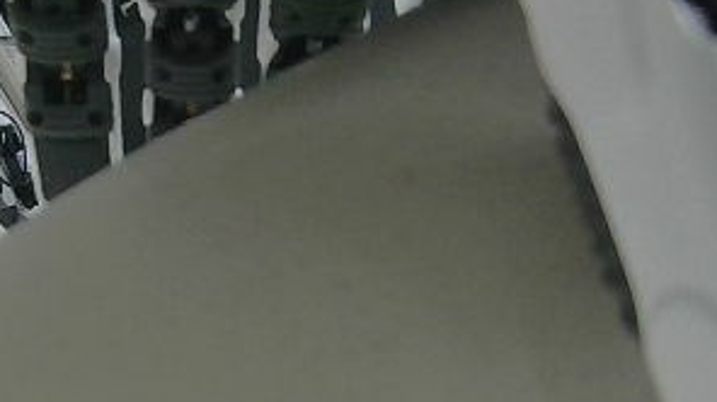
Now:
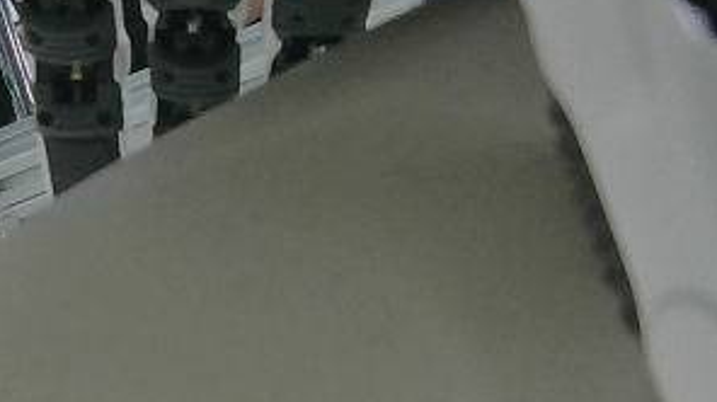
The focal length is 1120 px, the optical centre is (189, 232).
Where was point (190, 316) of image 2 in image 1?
moved
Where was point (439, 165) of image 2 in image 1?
moved
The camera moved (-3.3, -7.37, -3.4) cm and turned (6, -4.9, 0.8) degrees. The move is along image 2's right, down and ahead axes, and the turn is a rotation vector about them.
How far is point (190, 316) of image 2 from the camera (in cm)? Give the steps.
Match in image 1: it moved, so can't triangulate
Depth by eye ~ 11.3 cm
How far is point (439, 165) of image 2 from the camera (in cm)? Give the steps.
Match in image 1: it moved, so can't triangulate
Depth by eye ~ 10.5 cm
